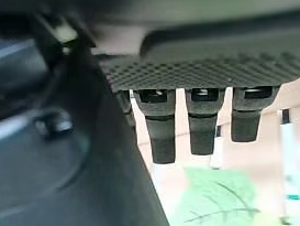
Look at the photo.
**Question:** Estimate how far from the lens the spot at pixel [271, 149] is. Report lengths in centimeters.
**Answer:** approximately 25.5 centimeters

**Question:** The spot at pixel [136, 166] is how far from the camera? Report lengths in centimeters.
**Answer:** approximately 6.5 centimeters

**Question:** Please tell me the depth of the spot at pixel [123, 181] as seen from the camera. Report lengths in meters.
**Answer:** approximately 0.059 meters

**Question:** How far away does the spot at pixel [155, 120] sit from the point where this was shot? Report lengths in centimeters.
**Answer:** approximately 15.0 centimeters

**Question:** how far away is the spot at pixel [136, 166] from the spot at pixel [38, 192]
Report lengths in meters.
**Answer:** approximately 0.020 meters

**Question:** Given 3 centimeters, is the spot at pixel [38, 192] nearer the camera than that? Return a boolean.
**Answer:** false

